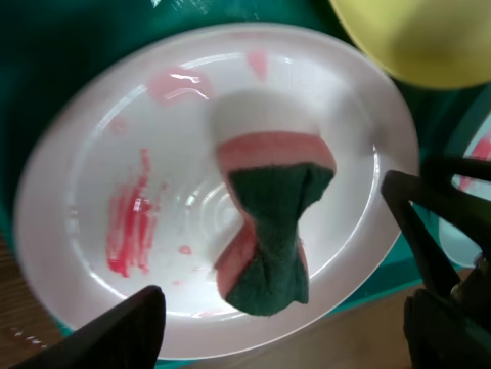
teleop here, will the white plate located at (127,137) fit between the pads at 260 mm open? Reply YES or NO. YES.
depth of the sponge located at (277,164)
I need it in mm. 139
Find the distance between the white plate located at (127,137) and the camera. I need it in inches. 5.3
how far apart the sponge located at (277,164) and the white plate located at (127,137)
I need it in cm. 6.2
